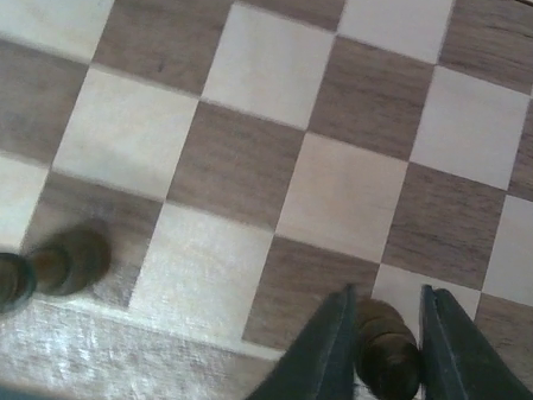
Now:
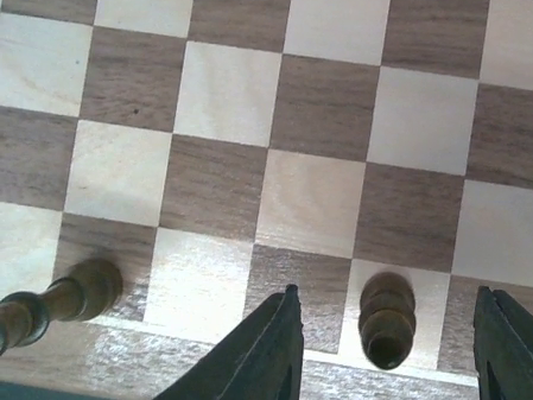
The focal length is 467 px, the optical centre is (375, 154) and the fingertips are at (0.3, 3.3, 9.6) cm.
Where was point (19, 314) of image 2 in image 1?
[4, 278]
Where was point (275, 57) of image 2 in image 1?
[328, 37]
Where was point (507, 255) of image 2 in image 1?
out of view
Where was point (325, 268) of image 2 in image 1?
[350, 271]
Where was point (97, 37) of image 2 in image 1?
out of view
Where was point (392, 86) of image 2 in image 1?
[445, 87]
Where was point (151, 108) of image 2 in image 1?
[179, 68]
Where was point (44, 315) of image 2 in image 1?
[31, 281]
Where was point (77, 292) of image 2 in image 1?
[64, 262]
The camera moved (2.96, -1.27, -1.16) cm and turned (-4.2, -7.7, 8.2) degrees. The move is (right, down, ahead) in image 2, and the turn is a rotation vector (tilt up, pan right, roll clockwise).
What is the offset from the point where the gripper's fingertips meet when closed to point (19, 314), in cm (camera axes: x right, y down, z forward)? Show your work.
In image 1: (4, 278)
Lens distortion: small
With the camera's turn undone = (4, 278) rotated by (4.2, 7.7, -8.2) degrees = (119, 275)
Disparity in x = 119 - 19 = 100 px
Pixels from centre = 119 - 375 = -256 px
Depth = (focal length * move right - pixels from centre * move ahead) / disparity = (467 * 2.96 - (-256) * (-1.16)) / 100 = (1382.32 - 296.96) / 100 = 1085.36 / 100 = 10.9 cm
Right of the camera: about -8.5 cm
Down from the camera: about 3.8 cm
From the fingertips = (right, down, depth) - fingertips = (-8.5, 3.8, 10.9) - (0.3, 3.3, 9.6) = (-8.8, 0.5, 1.3) cm
Between the fingers? no
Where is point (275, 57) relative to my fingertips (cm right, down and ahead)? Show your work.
In image 1: (328, 37)
Lens distortion: small
With the camera's turn undone = (328, 37) rotated by (4.2, 7.7, -8.2) degrees = (372, 4)
Disparity in x = 372 - 275 = 97 px
Pixels from centre = 372 - 375 = -3 px
Depth = (focal length * move right - pixels from centre * move ahead) / disparity = (467 * 2.96 - (-3) * (-1.16)) / 97 = (1382.32 - 3.48) / 97 = 1378.84 / 97 = 14.2 cm
Right of the camera = (x - centre x) * depth / focal length = (275 - 375) * 14.2 / 467 = -3.0 cm
Down from the camera = (y - centre y) * depth / focal length = (57 - 154) * 14.2 / 467 = -2.9 cm
From the fingertips = (right, down, depth) - fingertips = (-3.0, -2.9, 14.2) - (0.3, 3.3, 9.6) = (-3.3, -6.2, 4.6) cm
Between the fingers? no
